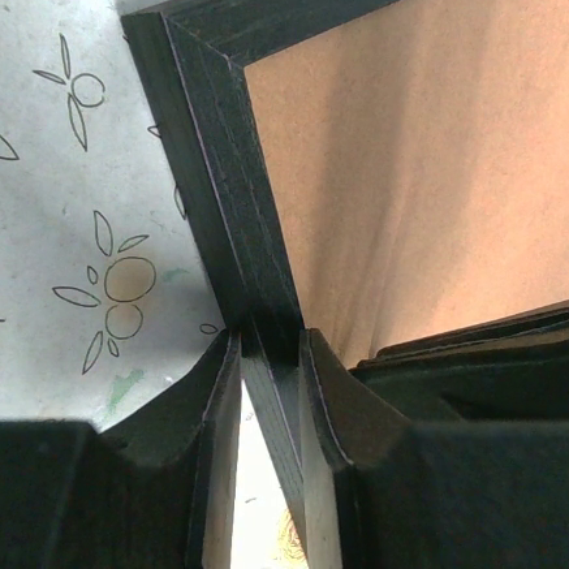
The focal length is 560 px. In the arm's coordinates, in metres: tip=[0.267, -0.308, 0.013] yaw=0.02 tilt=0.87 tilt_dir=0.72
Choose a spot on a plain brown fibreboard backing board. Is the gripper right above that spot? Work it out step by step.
Plain brown fibreboard backing board: at (481, 123)
Where the gripper would land: (270, 333)
Offset right in the picture ≈ 0.097 m
Offset up in the picture ≈ 0.047 m
Picture right, in the arm's axes = (cos(yaw), sin(yaw)) = (cos(0.02), sin(0.02)) = (1.000, 0.020)
Picture up, in the arm's axes = (-sin(yaw), cos(yaw)) = (-0.020, 1.000)
Move = offset right × picture right + offset up × picture up = 0.097 × (1.000, 0.020) + 0.047 × (-0.020, 1.000) = (0.096, 0.049) m
Goal = tip + move = (0.267, -0.308) + (0.096, 0.049) = (0.363, -0.259) m
Distance to move = √(0.096² + 0.049²) = 0.108 m
Lined up (within 0.02 m)? 0.108 ≥ 0.02, so no
